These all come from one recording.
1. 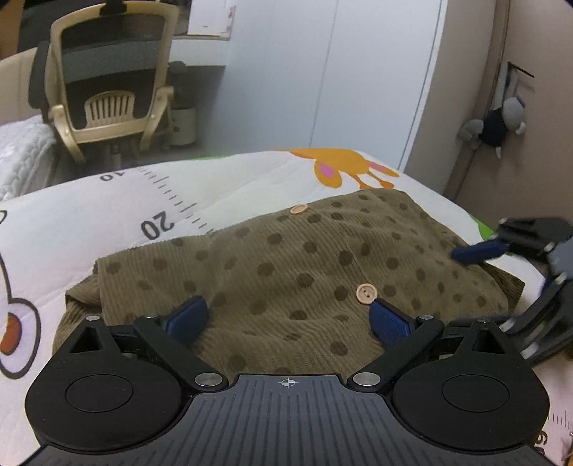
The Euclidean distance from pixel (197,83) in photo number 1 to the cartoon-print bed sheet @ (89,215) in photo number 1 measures 65.2 inches.
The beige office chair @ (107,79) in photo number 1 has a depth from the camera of 25.9 inches.
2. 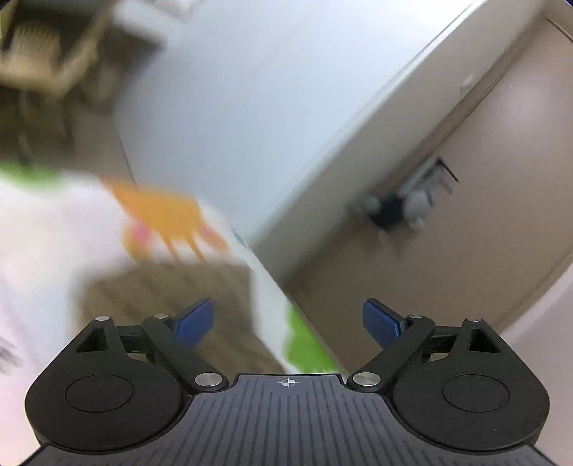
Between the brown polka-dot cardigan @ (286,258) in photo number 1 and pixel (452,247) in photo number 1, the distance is 7.2 inches.
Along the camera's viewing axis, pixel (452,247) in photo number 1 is 9.1 inches out.
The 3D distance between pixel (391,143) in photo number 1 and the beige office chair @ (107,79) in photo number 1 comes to 38.7 inches.
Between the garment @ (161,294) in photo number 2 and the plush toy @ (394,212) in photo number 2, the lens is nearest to the garment.
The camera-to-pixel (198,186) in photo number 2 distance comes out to 33.7 inches.
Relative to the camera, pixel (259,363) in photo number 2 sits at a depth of 11.2 inches.
